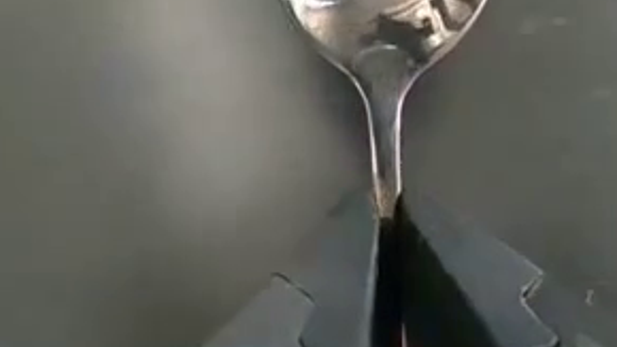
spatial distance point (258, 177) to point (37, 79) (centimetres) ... 5.3
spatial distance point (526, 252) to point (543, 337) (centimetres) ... 8.1
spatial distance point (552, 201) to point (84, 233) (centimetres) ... 9.7
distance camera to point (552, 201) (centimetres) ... 14.2
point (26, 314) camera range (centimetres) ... 14.5
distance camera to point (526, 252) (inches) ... 5.5
